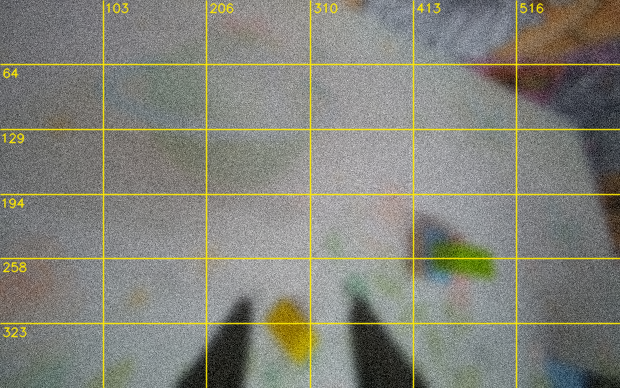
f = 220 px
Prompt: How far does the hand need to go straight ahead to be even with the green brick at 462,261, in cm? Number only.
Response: 12.0

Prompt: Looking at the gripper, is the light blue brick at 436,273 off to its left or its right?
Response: right

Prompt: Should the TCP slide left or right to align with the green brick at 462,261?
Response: right

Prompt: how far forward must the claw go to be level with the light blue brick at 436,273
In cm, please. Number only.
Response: 12.9

